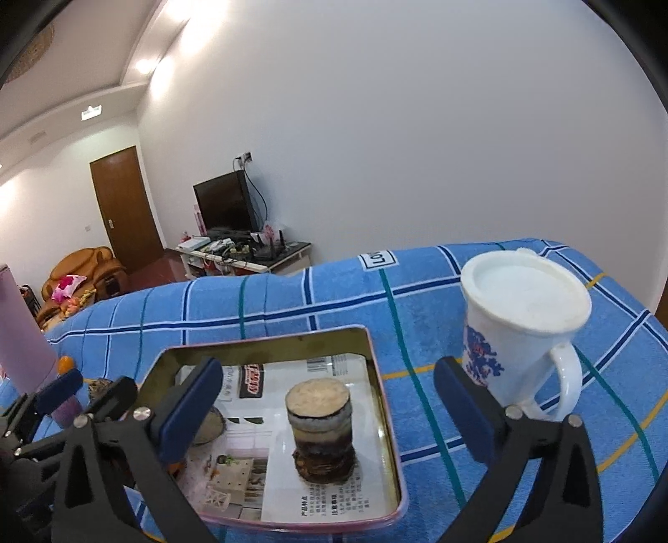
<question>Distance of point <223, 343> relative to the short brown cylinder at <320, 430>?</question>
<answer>0.131 meters</answer>
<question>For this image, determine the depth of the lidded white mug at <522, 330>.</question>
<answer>0.102 meters</answer>
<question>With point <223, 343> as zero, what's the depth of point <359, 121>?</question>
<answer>0.799 meters</answer>
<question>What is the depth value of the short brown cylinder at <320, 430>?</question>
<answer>0.116 meters</answer>
